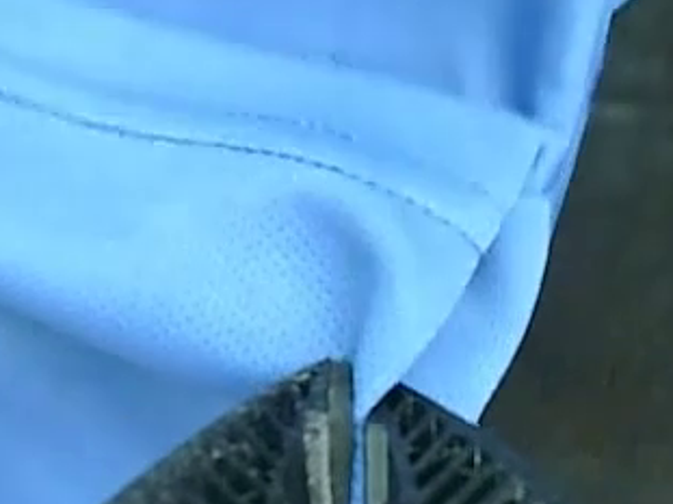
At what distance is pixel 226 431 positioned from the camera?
0.116m

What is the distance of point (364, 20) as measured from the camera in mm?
168

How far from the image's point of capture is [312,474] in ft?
0.397

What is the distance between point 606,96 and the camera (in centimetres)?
17.8

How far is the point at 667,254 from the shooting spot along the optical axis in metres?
0.186

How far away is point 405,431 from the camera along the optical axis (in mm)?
121

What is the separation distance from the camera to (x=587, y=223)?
0.610ft

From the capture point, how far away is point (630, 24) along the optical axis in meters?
0.174

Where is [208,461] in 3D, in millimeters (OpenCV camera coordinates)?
(-14, 23, 109)

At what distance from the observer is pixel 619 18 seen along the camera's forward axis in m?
0.174
